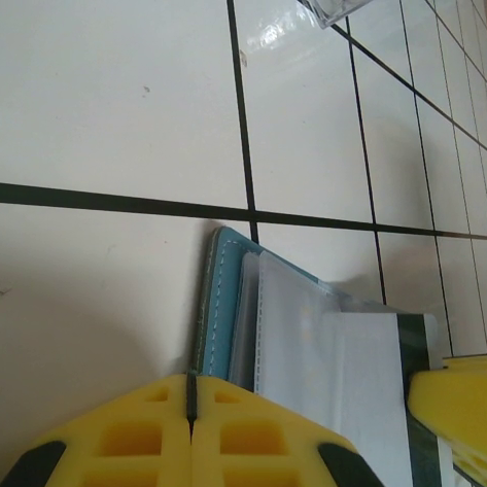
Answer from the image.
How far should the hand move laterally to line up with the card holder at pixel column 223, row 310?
right: 0.9 centimeters
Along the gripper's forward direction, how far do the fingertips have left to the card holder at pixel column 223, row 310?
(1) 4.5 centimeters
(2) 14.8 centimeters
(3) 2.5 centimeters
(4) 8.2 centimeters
3
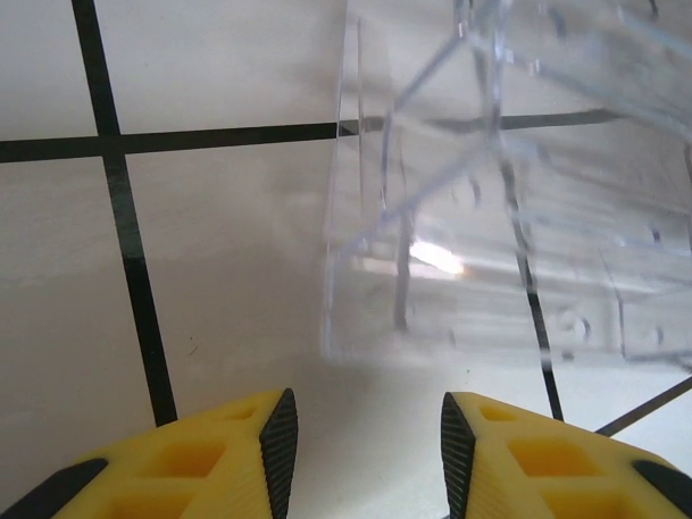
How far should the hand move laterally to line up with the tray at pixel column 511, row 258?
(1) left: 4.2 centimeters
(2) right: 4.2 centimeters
2
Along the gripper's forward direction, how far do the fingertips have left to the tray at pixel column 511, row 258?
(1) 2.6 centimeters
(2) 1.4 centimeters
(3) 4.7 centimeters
3
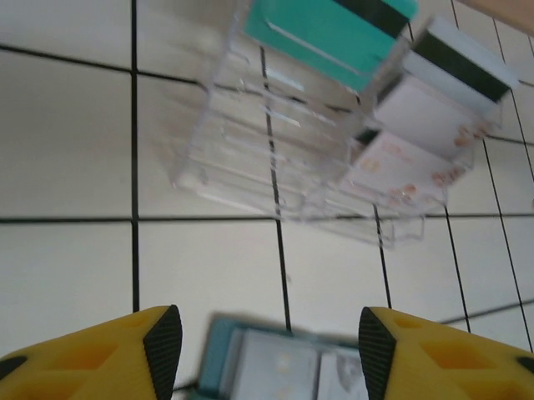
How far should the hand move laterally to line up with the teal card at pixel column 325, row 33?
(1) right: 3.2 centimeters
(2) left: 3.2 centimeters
1
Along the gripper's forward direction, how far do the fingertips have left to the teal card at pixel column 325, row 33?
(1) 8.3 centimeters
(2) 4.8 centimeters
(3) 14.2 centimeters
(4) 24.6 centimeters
3
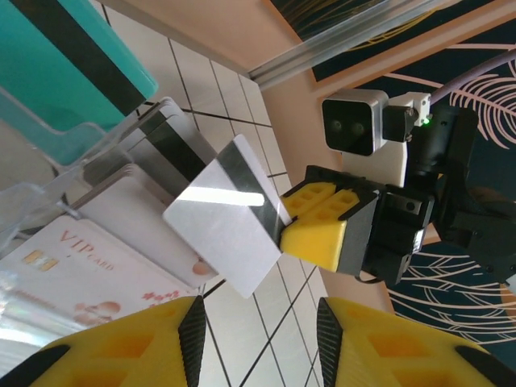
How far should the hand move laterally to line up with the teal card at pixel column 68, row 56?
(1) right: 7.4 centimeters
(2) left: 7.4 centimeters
2
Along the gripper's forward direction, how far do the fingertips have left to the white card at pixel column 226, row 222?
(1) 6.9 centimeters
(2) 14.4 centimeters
1
